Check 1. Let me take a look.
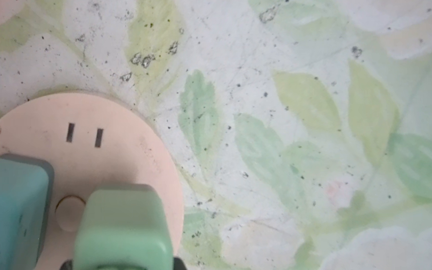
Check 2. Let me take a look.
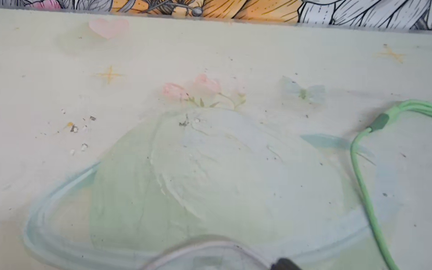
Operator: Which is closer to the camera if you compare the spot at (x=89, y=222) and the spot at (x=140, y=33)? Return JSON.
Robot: {"answer": "spot at (x=89, y=222)"}
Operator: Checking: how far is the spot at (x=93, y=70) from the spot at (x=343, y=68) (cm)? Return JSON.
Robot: {"answer_cm": 27.3}
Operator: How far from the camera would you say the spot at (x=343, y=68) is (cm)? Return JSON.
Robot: {"answer_cm": 38.7}
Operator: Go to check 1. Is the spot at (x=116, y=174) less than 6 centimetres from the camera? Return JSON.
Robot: {"answer": false}
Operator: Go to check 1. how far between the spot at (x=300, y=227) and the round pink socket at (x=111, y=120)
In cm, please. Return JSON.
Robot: {"answer_cm": 12.0}
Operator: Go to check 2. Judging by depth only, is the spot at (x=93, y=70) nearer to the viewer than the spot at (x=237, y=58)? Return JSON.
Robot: {"answer": true}
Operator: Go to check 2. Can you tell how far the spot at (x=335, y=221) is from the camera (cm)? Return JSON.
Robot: {"answer_cm": 25.0}
